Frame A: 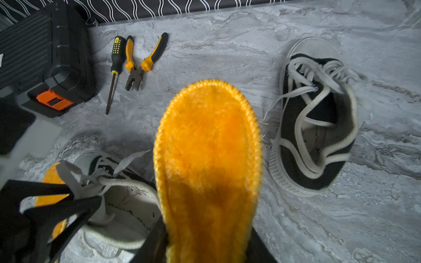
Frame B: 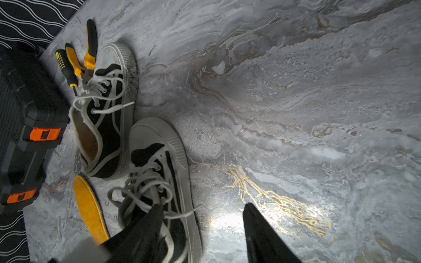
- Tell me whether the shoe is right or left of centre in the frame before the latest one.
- Right
